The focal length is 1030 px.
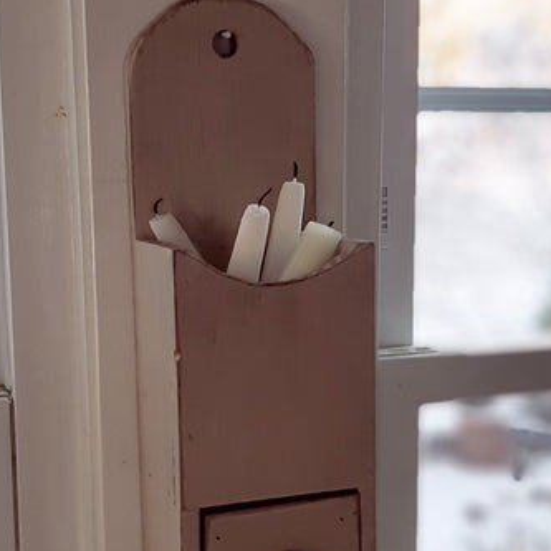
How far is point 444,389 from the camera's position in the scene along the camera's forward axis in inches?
36.9

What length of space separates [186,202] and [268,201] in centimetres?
7

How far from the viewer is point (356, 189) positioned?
86 cm

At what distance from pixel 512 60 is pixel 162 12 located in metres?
0.39

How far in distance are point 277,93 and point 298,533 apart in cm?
33

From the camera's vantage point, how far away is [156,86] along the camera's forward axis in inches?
29.5

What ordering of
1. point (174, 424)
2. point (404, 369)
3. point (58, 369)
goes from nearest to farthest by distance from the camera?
1. point (174, 424)
2. point (58, 369)
3. point (404, 369)

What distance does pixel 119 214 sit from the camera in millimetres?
751

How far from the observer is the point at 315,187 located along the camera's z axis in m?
0.81

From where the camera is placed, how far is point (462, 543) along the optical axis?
1024mm

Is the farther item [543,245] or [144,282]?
[543,245]

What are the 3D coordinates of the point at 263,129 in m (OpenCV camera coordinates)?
(-0.01, -0.11, 0.78)

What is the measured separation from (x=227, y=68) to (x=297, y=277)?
18 cm

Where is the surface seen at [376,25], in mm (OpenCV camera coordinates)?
(83, -205, 867)

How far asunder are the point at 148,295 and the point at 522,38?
494mm

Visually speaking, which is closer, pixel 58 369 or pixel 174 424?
pixel 174 424

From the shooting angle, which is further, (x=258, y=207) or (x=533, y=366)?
(x=533, y=366)

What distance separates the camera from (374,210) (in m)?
0.87

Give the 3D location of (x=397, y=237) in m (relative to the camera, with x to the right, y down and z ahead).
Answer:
(0.11, -0.03, 0.93)

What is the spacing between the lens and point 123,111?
746 millimetres

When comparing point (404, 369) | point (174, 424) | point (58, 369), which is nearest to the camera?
point (174, 424)

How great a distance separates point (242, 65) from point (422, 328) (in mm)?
333

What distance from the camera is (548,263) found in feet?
3.43
